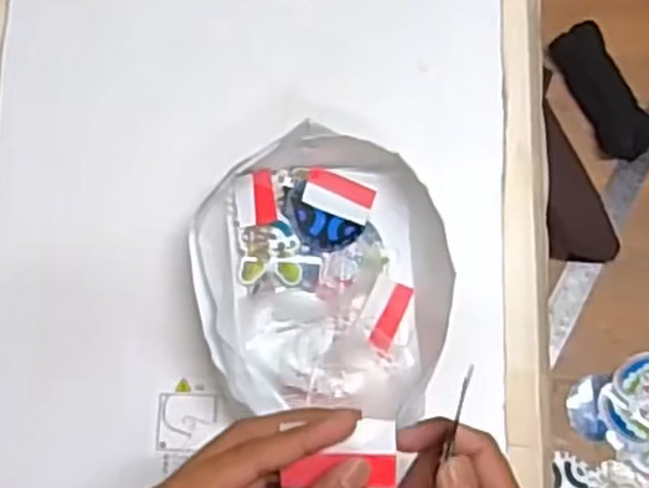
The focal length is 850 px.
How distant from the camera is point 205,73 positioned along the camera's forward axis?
0.61 m

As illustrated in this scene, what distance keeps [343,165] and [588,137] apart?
12.00 inches

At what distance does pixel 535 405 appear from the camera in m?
0.56

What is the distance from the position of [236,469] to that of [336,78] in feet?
1.07

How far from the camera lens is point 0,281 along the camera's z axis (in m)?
0.57

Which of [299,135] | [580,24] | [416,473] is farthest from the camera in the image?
[580,24]

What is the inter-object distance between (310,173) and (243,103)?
0.240ft

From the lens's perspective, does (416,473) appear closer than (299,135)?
Yes

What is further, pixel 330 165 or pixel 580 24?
pixel 580 24

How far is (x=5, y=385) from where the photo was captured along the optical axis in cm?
55.3

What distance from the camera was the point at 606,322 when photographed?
0.74 meters

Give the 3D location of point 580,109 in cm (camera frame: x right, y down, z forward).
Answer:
(23.4, -12.2, 78.8)

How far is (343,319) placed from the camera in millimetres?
551

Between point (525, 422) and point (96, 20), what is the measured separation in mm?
406

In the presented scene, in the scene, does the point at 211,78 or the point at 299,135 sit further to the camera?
the point at 211,78

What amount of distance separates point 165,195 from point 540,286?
0.861 ft

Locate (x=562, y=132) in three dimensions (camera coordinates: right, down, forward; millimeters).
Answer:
(214, -99, 771)

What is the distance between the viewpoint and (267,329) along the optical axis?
1.793ft

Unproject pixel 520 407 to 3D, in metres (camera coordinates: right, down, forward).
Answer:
(0.128, 0.107, 0.554)

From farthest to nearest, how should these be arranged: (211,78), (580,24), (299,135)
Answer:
(580,24)
(211,78)
(299,135)

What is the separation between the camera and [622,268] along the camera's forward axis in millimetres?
744

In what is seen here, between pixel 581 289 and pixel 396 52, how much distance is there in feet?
0.92

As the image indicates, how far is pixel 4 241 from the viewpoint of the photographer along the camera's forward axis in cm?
57.3
